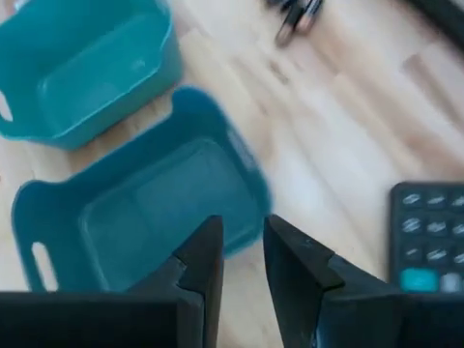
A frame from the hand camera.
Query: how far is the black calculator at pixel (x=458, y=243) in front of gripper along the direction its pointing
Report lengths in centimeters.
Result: 11.1 centimeters
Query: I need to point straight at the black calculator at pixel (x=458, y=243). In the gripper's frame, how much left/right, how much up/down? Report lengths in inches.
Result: 7.1 inches to the right, 3.0 inches down
